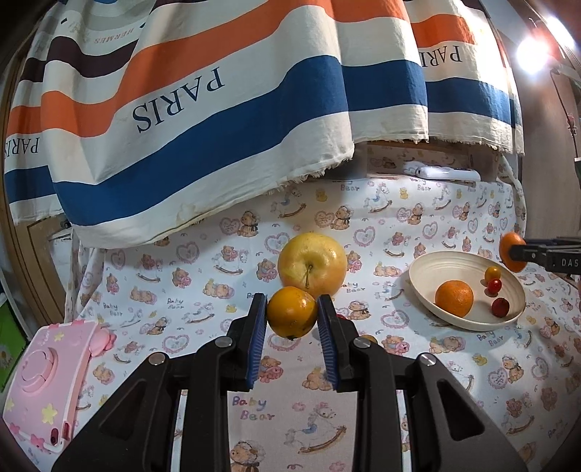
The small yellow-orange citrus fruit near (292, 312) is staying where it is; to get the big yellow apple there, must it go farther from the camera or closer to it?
closer
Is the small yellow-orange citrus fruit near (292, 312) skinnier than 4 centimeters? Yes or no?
yes
